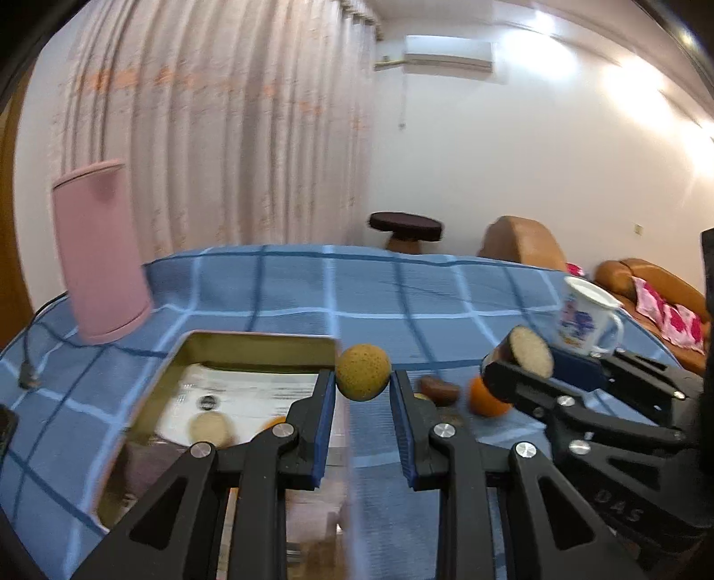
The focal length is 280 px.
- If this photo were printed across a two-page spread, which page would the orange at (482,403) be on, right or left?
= right
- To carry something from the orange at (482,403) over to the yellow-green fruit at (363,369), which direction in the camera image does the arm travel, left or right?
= left
